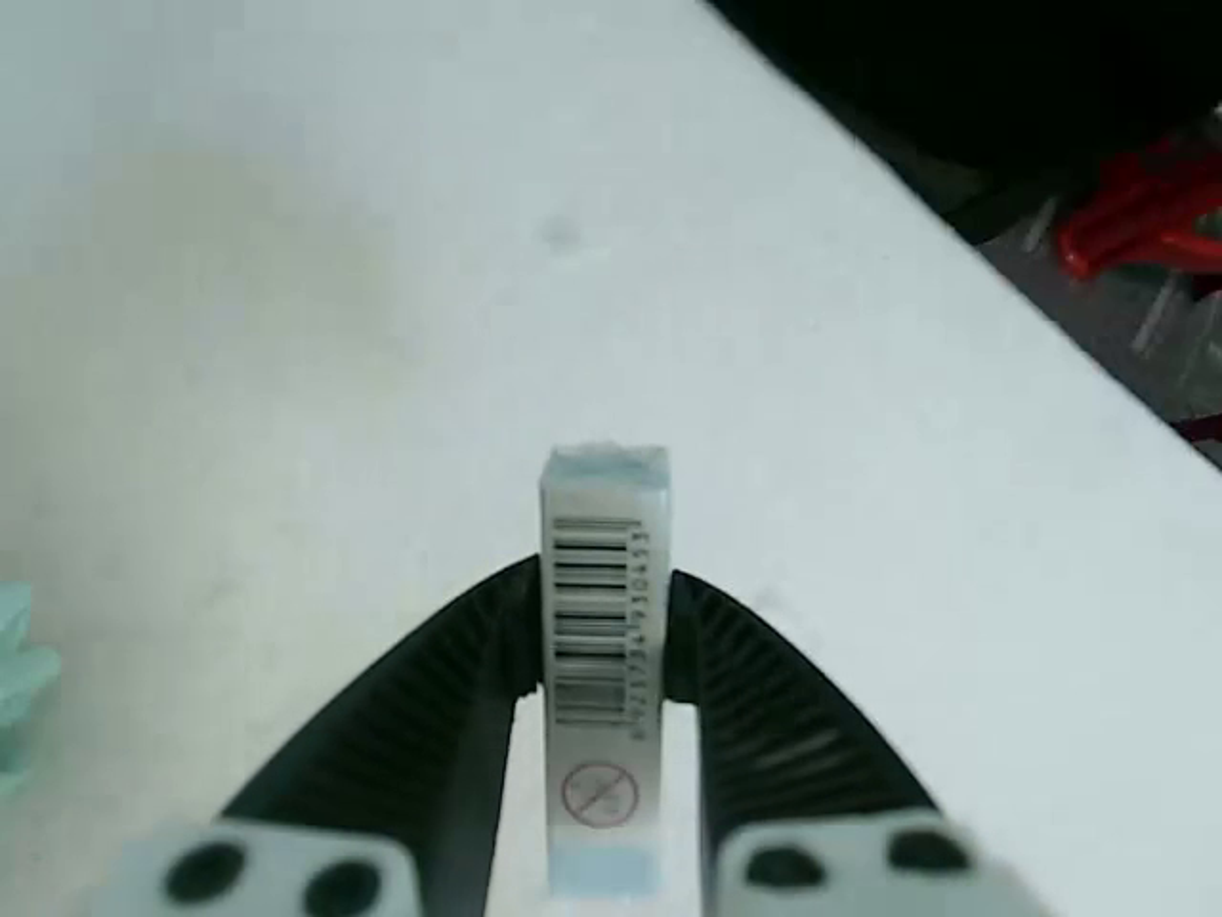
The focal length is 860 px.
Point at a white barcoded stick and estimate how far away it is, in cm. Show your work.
Pixel: (604, 507)
Edges: (545, 671), (663, 671)
Apparent size = 663 - 545 = 118 px
Actual size ≈ 1.7 cm
Distance from the camera = focal length * actual size / apparent size = 860 * 1.7 / 118 = 12.4 cm
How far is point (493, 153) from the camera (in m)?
0.279
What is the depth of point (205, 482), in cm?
24.1
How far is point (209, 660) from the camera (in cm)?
23.5
